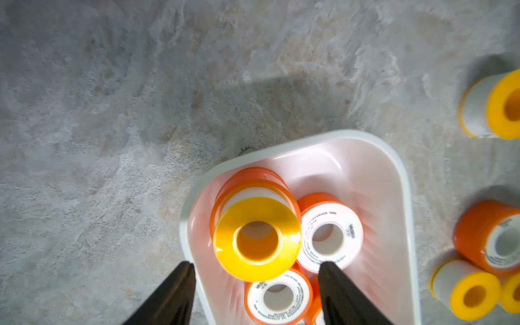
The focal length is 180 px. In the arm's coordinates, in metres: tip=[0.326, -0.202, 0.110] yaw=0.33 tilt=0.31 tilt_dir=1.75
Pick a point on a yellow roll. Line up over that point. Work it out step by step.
Yellow roll: at (244, 241)
Going straight down, the gripper lands at: (254, 229)
Offset right in the picture: about -0.008 m
Offset up in the picture: about -0.005 m
Picture right, in the arm's axes = (cos(yaw), sin(yaw)) = (cos(0.33), sin(0.33)) = (0.946, 0.324)
Picture up, in the arm's axes = (-sin(yaw), cos(yaw)) = (-0.324, 0.946)
Move = offset right * picture right + offset up * picture up = -0.008 * (0.946, 0.324) + (-0.005) * (-0.324, 0.946) = (-0.006, -0.007) m
New position = tip + move = (0.326, -0.202) + (-0.006, -0.007) = (0.320, -0.209) m
Distance to move = sqrt((-0.006)^2 + (-0.007)^2) = 0.009 m
Lined up already (within 0.02 m)? 0.009 < 0.02, so yes
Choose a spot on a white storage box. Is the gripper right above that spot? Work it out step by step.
White storage box: at (344, 163)
Going straight down, the gripper lands at: (254, 229)
Offset right in the picture: about 0.093 m
Offset up in the picture: about 0.037 m
Picture right, in the arm's axes = (cos(yaw), sin(yaw)) = (cos(0.33), sin(0.33)) = (0.946, 0.324)
Picture up, in the arm's axes = (-sin(yaw), cos(yaw)) = (-0.324, 0.946)
Move = offset right * picture right + offset up * picture up = 0.093 * (0.946, 0.324) + 0.037 * (-0.324, 0.946) = (0.076, 0.065) m
New position = tip + move = (0.326, -0.202) + (0.076, 0.065) = (0.402, -0.137) m
Distance to move = sqrt(0.076^2 + 0.065^2) = 0.100 m
Lined up (within 0.02 m)? 0.100 >= 0.02, so no
